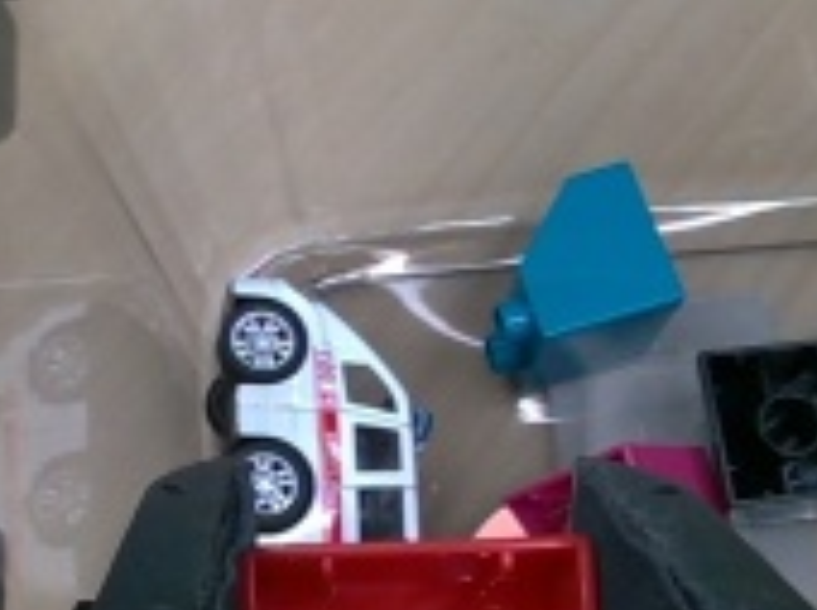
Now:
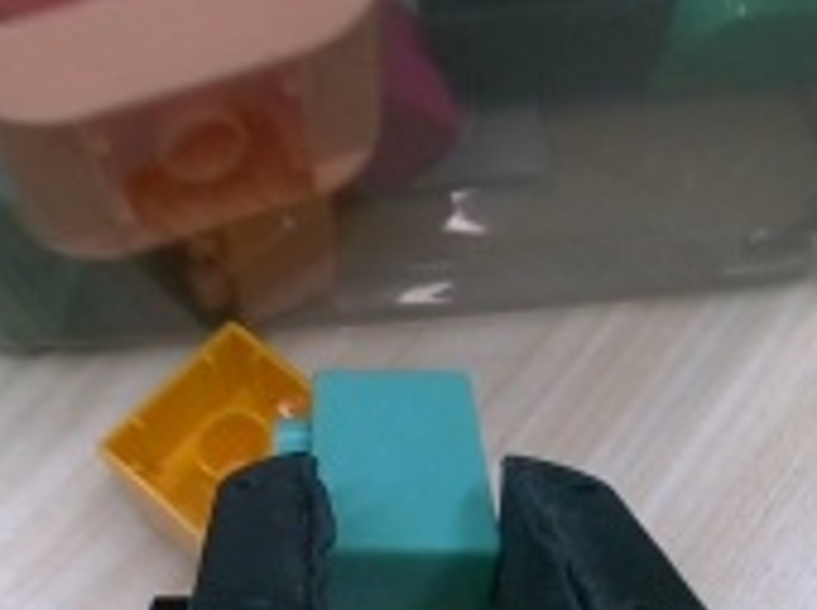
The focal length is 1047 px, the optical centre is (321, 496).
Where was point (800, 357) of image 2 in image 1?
out of view
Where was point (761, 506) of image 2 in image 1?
out of view
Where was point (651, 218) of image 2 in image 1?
out of view
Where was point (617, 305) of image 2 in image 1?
out of view
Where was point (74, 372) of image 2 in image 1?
out of view
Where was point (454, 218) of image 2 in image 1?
out of view
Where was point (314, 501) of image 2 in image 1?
on the gripper
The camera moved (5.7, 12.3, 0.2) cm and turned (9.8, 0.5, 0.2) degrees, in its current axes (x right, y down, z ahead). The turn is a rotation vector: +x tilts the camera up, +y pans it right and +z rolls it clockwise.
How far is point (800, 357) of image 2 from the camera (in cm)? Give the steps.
In image 1: out of view, so can't triangulate
Depth by eye ≈ 19.2 cm
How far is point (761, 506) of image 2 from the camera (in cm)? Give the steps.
In image 1: out of view, so can't triangulate
Depth by eye ≈ 18.1 cm
